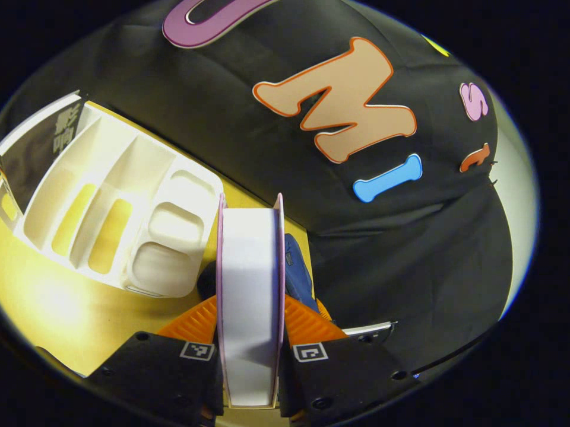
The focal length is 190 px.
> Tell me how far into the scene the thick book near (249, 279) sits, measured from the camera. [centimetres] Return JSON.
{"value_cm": 9.9}
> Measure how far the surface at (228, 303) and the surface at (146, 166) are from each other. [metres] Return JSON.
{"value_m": 0.331}
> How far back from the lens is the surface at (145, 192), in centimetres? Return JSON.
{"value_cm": 33.6}
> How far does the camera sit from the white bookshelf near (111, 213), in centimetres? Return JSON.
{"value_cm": 29.2}
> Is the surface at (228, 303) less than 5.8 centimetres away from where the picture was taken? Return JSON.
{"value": false}
